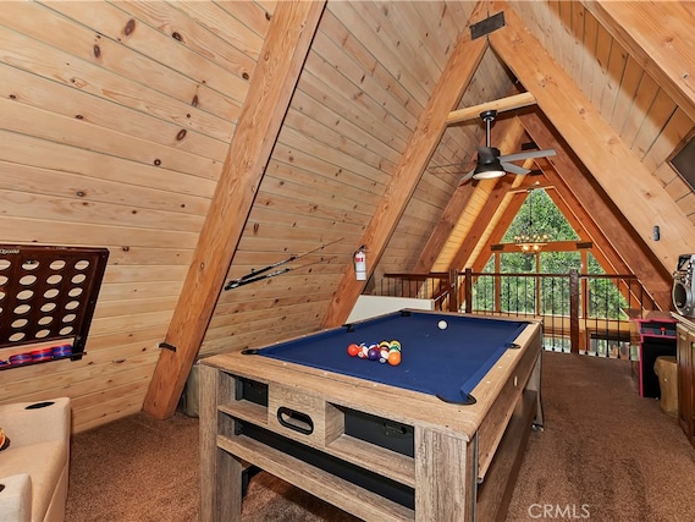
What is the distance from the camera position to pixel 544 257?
352 inches

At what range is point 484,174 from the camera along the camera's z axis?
2810 mm

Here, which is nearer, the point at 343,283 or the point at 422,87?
the point at 422,87

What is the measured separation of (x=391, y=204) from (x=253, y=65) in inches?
75.9

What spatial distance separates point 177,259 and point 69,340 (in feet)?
2.53

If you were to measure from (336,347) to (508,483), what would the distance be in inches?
39.9

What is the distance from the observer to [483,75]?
3646 mm

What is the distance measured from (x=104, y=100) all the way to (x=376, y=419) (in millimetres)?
1737

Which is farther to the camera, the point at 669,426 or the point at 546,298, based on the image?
the point at 546,298

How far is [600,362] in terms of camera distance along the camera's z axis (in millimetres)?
3970

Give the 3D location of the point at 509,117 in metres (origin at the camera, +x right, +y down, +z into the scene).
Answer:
(2.17, -1.91, 4.46)

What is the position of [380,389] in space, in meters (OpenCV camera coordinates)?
(0.11, 0.44, 1.14)

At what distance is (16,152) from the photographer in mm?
1378

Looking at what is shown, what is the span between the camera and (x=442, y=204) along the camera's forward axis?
5010 millimetres

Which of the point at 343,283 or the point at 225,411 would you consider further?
the point at 343,283

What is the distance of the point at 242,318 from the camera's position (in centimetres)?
301

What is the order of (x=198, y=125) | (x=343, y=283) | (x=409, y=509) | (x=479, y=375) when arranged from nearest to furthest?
(x=409, y=509), (x=479, y=375), (x=198, y=125), (x=343, y=283)

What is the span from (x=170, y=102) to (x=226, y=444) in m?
1.63

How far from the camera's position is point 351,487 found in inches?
45.9

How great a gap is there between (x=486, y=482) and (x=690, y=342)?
1.71 metres

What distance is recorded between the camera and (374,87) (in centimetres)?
251

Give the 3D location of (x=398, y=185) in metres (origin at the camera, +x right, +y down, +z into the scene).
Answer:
(0.51, -0.76, 3.34)

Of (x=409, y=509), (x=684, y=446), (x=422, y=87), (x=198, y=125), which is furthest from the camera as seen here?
(x=422, y=87)
